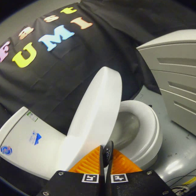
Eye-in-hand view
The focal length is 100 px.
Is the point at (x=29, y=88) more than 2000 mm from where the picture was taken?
No
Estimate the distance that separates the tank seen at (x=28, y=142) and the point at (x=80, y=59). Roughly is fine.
Roughly 91 cm
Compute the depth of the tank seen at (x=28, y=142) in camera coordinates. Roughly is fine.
Roughly 27 cm
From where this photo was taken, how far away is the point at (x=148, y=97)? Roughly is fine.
Roughly 82 cm
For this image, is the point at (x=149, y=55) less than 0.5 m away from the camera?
Yes
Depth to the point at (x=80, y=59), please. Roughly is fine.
Roughly 93 cm
